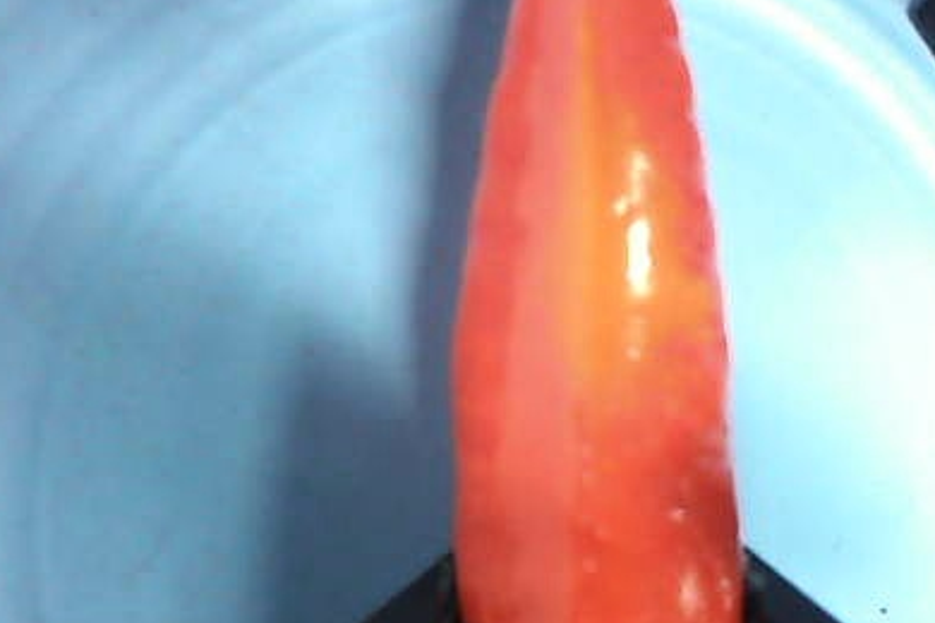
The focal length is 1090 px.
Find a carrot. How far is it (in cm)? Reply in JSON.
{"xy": [602, 485], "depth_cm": 10.5}
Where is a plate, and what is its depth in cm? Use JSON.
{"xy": [128, 389], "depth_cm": 13.8}
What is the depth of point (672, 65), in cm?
11.6
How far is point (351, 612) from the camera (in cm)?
15.0
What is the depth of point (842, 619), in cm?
18.0
